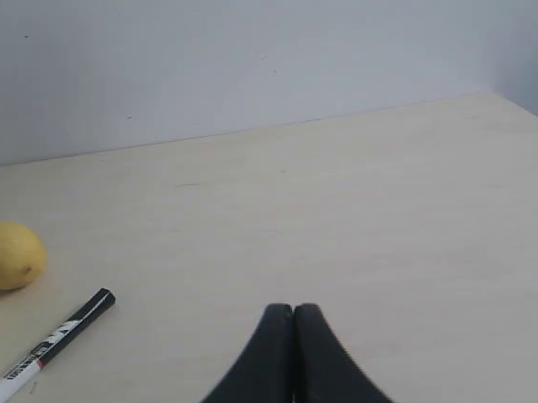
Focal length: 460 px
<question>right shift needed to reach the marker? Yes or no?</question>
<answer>No.</answer>
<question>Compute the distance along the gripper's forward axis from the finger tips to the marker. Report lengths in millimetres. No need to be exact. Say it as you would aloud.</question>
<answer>One hundred sixty-seven millimetres.</answer>
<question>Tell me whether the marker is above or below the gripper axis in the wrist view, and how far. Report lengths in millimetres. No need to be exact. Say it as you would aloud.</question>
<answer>One hundred forty-two millimetres down.</answer>
